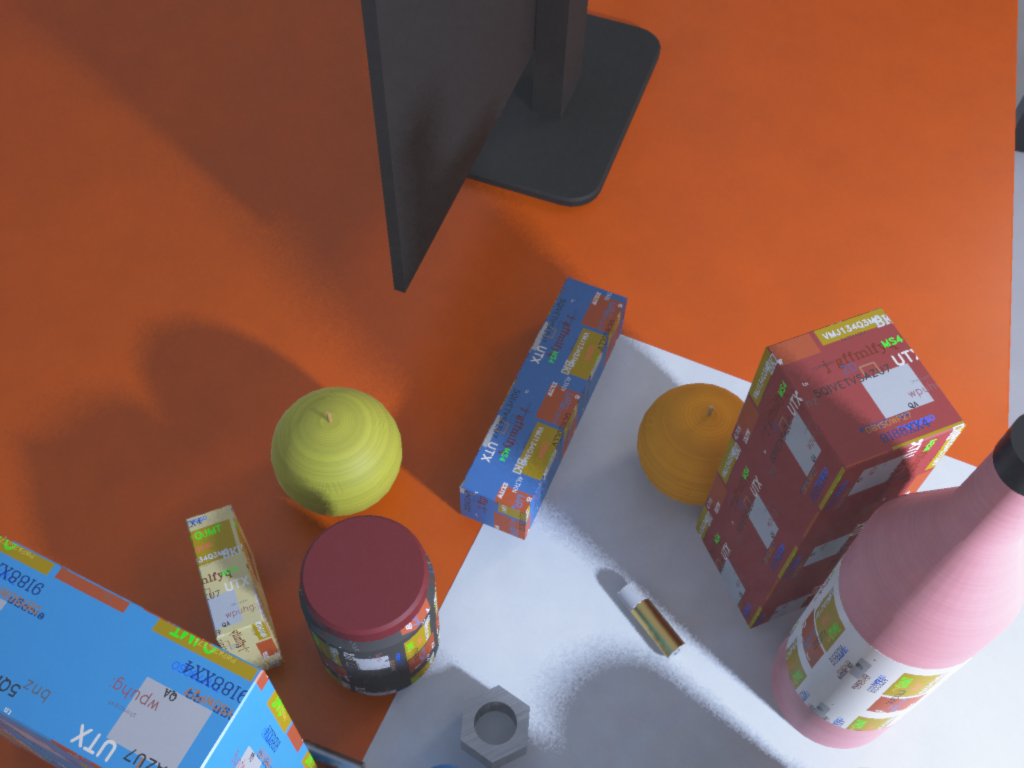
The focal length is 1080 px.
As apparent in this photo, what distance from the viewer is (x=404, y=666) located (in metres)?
0.62

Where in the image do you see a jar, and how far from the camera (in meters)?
(371, 604), 0.571 meters

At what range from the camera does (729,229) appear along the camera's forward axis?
854mm

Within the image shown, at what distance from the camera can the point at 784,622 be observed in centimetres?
68.1

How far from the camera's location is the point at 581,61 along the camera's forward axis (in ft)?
2.99

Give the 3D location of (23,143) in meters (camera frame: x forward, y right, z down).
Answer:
(0.888, -0.401, -0.197)

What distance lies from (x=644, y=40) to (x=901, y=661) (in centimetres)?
62.5

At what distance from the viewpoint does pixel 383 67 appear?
563 mm

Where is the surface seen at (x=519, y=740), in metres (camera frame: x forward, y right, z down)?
(0.619, 0.004, 0.204)

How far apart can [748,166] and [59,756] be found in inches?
26.10

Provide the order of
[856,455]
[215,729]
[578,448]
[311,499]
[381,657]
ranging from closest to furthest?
[215,729] < [856,455] < [381,657] < [311,499] < [578,448]

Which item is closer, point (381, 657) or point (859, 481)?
point (859, 481)

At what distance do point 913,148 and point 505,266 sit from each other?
36.6 cm

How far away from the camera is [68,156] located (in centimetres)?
88.1

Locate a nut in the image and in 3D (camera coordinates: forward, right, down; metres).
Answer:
[490, 704], at (0.634, -0.013, 0.188)

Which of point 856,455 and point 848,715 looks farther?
point 848,715

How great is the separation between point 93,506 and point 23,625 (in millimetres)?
265

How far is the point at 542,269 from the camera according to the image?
2.719 feet

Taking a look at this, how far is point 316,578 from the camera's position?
1.896 ft
